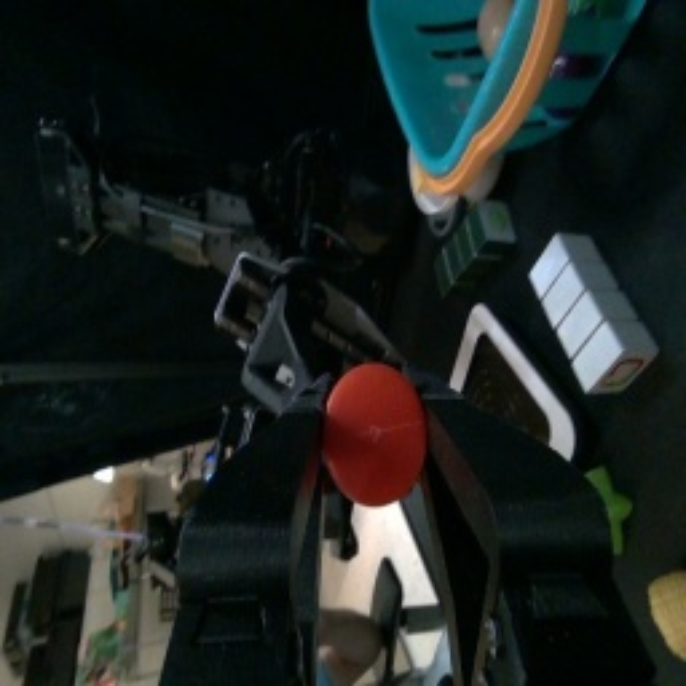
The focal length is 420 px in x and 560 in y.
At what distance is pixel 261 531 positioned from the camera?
7.2cm

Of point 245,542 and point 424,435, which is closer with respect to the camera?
point 245,542

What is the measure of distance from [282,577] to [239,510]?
0.040ft

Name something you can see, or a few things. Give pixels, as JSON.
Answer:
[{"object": "red ketchup", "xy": [373, 432]}]

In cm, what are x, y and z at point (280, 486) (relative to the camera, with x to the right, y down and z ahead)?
(-1.3, 2.1, 8.2)

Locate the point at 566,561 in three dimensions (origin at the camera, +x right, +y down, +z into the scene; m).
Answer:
(0.038, 0.028, 0.071)

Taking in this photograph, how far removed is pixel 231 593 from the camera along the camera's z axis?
0.071 m

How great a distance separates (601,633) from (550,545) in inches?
0.45

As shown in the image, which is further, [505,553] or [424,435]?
[424,435]

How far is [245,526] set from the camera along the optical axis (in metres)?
0.072

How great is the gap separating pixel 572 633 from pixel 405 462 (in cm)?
5.1

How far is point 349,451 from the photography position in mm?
112

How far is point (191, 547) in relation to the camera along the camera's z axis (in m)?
0.071

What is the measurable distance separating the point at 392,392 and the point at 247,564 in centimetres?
5.5

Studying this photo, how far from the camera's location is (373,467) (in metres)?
0.112

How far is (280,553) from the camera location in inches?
2.79

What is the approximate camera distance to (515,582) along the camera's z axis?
71 millimetres
